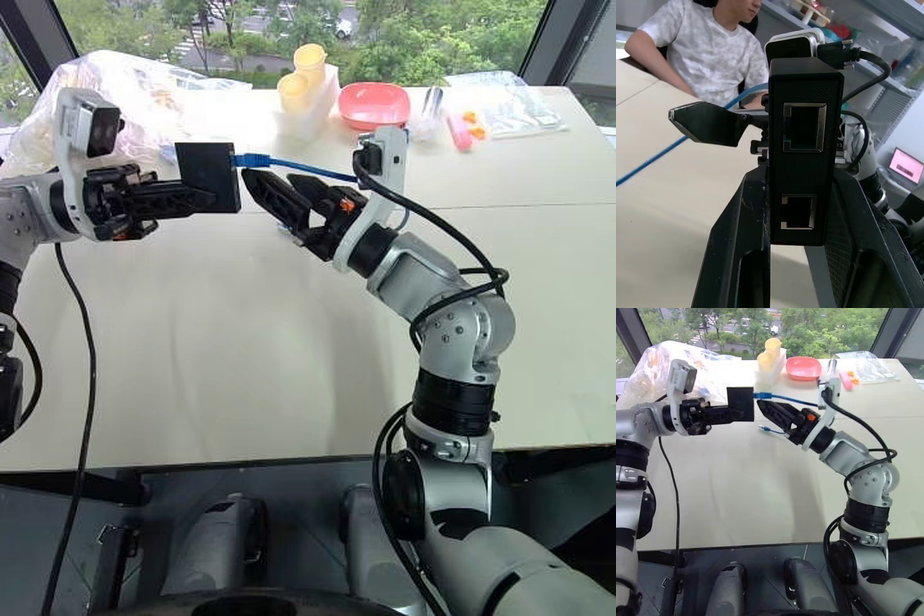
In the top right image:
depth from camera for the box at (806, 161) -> Looks like 8.1 centimeters.
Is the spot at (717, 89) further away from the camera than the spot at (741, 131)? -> Yes
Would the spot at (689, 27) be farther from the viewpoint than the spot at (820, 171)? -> Yes
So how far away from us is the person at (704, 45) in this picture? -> Roughly 94.5 centimeters from the viewpoint.
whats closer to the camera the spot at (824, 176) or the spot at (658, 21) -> The spot at (824, 176) is in front.
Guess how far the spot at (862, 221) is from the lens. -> Depth: 6.5 centimeters.
